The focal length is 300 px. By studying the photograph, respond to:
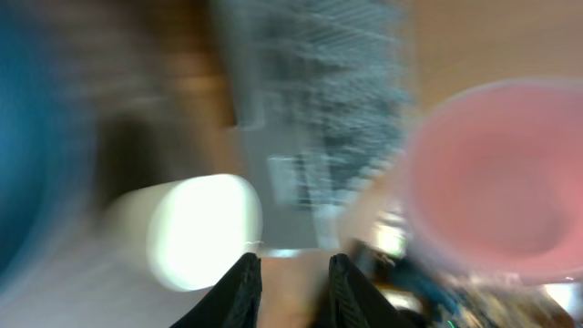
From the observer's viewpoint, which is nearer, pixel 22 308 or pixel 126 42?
pixel 22 308

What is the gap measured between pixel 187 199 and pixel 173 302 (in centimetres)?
14.0

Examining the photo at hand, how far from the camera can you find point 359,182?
0.506 m

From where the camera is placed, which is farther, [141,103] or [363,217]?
[363,217]

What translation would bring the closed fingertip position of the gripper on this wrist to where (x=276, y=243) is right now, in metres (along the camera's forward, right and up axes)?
(0.255, -0.020, -0.060)

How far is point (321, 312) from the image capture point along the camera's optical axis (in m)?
0.482

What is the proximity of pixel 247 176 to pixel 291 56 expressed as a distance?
0.457ft

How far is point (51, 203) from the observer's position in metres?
0.196

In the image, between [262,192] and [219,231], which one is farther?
[262,192]

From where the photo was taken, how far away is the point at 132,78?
248 mm

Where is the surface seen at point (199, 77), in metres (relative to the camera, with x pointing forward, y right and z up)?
(0.307, -0.099, 0.090)

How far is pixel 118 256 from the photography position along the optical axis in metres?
0.230

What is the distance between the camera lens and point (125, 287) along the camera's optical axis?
23.3 cm

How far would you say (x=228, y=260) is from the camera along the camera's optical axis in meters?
0.210

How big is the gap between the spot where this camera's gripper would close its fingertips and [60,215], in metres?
0.190

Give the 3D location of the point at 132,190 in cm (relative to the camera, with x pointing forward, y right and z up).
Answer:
(24.3, -13.3, -2.2)

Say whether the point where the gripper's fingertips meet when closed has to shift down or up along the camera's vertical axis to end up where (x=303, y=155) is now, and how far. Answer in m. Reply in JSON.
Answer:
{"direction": "up", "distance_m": 0.043}

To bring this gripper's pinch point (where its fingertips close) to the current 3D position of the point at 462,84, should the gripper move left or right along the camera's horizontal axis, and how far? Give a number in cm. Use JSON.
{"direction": "right", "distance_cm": 43.1}

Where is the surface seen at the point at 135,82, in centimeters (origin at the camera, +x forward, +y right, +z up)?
(24.9, -13.4, 6.9)

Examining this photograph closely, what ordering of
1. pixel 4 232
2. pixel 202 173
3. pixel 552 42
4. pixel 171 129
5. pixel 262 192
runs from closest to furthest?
pixel 4 232 < pixel 171 129 < pixel 202 173 < pixel 262 192 < pixel 552 42

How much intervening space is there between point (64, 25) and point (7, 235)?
145 millimetres

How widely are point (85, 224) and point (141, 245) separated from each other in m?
0.051

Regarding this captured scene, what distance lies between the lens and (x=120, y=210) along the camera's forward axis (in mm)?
233

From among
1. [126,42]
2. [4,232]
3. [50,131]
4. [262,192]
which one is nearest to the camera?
[4,232]

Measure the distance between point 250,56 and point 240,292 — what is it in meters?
0.273

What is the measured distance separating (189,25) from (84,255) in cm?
23.1

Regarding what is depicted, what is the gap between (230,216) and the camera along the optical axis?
215mm
